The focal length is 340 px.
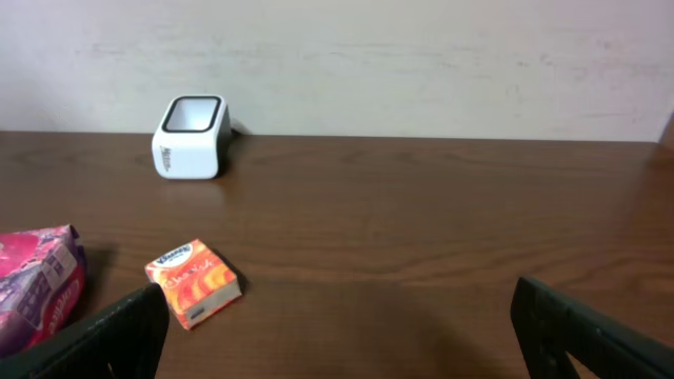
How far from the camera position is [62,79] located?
1.895 feet

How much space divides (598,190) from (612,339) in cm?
50.2

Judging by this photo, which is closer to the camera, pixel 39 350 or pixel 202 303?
pixel 39 350

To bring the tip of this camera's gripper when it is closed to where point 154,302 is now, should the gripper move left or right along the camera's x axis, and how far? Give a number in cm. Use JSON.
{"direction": "left", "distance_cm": 4.7}

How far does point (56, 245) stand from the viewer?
0.922 feet

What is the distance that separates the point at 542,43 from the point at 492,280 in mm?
405

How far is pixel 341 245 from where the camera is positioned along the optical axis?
1.183 ft

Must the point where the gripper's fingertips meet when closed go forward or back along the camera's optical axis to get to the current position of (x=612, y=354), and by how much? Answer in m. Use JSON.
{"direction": "back", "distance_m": 0.032}

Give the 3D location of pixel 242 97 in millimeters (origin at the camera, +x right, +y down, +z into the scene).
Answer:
(-155, -154, 581)

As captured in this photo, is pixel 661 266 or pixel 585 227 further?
pixel 585 227

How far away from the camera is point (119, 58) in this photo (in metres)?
0.555

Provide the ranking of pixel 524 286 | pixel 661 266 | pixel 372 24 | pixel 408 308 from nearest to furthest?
1. pixel 524 286
2. pixel 408 308
3. pixel 661 266
4. pixel 372 24

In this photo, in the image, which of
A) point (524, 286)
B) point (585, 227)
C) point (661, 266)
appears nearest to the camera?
point (524, 286)

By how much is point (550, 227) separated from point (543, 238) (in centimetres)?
2.6

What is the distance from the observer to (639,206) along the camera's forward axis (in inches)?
16.72

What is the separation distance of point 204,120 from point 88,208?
0.184 meters

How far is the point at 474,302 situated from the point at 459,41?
402 millimetres

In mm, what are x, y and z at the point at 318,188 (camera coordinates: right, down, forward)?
(-20, 1, 460)

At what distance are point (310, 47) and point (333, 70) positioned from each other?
5.0 centimetres

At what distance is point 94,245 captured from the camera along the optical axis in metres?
0.361

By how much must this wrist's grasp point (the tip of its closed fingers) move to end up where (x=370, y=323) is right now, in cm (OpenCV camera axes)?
(3.0, 7.6, 18.4)

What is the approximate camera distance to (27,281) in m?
0.245

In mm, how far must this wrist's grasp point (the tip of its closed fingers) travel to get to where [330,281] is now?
229

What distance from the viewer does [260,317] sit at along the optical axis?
0.930 ft

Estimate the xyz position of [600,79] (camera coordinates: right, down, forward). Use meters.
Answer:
(0.428, -0.174, 0.542)

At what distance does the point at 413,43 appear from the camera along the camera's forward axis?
0.526 m

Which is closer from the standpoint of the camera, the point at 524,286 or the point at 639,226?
the point at 524,286
